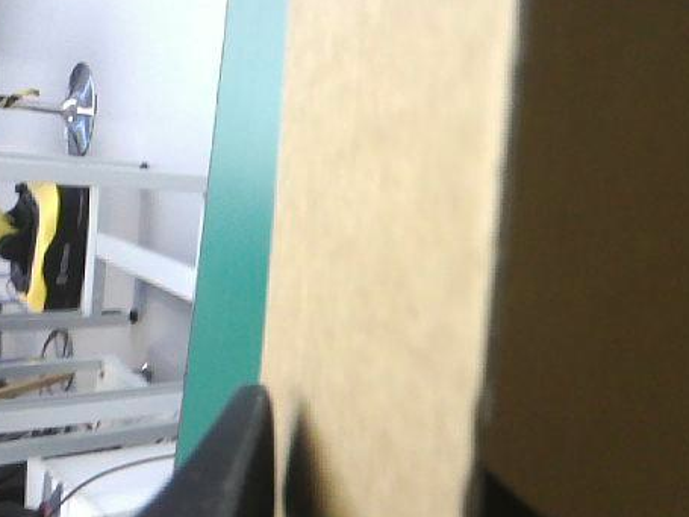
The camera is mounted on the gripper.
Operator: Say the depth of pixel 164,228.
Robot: 2.51 meters
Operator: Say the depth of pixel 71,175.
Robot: 1.81 meters
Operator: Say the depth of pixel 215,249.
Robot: 0.59 meters
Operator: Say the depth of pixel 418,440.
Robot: 0.07 meters
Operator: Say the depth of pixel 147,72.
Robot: 2.66 meters
